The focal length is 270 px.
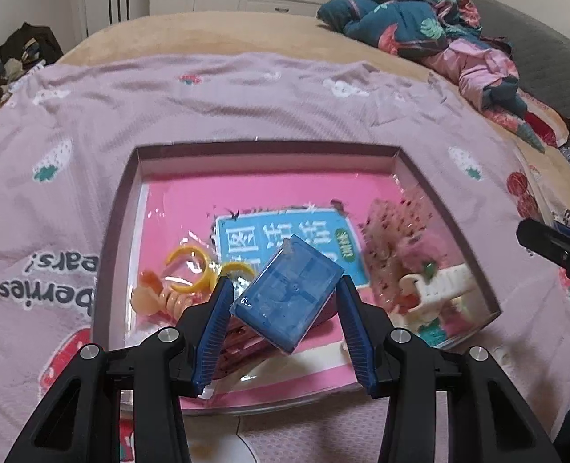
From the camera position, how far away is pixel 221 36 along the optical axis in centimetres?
68.2

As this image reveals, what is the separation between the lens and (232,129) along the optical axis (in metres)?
0.316

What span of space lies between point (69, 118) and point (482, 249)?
1.931 ft

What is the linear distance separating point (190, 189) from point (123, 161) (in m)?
0.091

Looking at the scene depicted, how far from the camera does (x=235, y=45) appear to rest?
0.616 metres

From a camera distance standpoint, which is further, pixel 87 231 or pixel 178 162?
pixel 178 162

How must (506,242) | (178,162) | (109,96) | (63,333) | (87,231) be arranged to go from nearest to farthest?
(63,333) → (87,231) → (178,162) → (506,242) → (109,96)

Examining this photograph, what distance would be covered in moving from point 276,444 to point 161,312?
11.7 centimetres

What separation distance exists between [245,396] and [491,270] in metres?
0.281

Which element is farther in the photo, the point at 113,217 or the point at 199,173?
the point at 199,173

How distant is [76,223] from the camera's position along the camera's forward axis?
0.196 m

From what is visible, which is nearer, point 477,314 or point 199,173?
point 477,314

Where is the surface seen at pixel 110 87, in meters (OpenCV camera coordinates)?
(-0.302, -0.244, 0.354)

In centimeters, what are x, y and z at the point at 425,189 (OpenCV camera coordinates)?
(15.6, -4.5, 27.5)

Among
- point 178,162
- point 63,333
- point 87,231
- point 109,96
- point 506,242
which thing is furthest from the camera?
point 109,96

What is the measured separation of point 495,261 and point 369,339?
28.3cm

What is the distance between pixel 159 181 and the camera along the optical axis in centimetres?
25.5

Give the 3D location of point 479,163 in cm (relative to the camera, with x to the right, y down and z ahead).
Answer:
(33.4, -11.3, 37.4)

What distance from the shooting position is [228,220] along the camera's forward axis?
0.788 ft

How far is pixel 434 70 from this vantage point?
84.8cm

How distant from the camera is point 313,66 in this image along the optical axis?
0.498 meters

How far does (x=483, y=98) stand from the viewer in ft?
1.979

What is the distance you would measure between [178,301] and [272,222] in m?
0.110
